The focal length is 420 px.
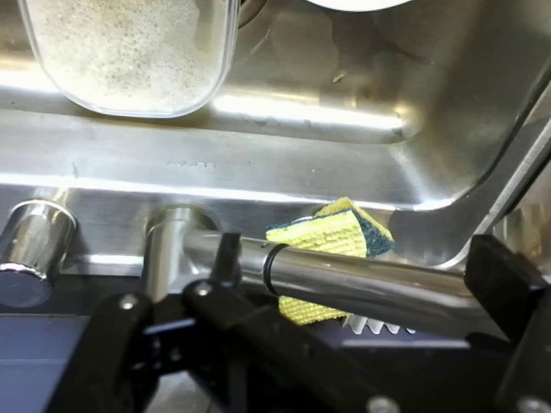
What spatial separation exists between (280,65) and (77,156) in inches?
7.82

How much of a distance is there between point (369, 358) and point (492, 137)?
30.8 centimetres

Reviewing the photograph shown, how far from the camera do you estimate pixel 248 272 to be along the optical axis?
22.9cm

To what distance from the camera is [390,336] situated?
1.437 feet

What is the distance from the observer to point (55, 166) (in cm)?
31.7

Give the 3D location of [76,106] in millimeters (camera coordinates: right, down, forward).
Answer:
(-174, -87, 369)

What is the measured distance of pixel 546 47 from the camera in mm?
293

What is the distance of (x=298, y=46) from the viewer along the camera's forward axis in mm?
392

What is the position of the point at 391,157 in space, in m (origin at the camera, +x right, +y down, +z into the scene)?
(0.112, -0.048, 0.408)

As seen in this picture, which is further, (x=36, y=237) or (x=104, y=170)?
(x=104, y=170)

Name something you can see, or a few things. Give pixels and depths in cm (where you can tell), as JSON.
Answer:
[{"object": "yellow sponge", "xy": [325, 235], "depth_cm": 30.5}, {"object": "spout", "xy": [381, 287]}]

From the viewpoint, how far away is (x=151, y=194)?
1.042 ft

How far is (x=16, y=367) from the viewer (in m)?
0.354

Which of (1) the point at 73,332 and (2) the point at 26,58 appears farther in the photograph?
(1) the point at 73,332

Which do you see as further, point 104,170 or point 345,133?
point 345,133

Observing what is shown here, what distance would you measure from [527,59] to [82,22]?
329 mm

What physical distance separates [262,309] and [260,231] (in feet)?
0.827

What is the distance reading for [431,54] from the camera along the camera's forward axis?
397 mm
